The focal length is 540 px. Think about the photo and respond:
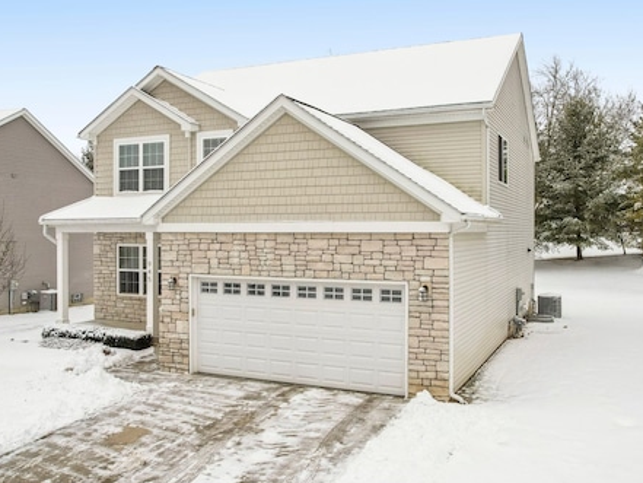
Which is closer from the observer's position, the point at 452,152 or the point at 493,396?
the point at 493,396

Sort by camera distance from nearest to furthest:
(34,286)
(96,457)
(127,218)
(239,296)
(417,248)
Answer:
1. (96,457)
2. (417,248)
3. (239,296)
4. (127,218)
5. (34,286)

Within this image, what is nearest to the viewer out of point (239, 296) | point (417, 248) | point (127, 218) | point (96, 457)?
point (96, 457)

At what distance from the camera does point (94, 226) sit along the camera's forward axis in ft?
48.2

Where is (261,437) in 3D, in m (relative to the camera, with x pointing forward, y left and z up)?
(8.02, 0.87, -2.86)

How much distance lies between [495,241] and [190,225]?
23.9 feet

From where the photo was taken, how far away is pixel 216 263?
11.3 metres

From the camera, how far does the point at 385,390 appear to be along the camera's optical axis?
9.88 metres

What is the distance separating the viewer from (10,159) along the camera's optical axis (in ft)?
70.3

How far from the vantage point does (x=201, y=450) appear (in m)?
7.63

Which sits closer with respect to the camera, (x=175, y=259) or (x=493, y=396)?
(x=493, y=396)

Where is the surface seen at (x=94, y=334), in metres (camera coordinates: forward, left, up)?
(14.36, 5.91, -2.42)

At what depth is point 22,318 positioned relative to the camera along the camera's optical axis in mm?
19679

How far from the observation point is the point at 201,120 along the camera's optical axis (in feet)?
49.0

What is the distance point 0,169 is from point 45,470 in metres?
17.4

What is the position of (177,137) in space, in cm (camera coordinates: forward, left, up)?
(1516, 402, 290)

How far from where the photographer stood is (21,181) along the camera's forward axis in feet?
71.7

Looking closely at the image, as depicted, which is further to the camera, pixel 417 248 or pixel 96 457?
pixel 417 248

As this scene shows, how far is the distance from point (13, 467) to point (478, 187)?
32.3ft

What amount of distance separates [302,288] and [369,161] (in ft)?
9.22

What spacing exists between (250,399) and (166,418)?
4.94 ft

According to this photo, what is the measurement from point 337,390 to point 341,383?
155 mm

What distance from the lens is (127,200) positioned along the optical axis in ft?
51.2
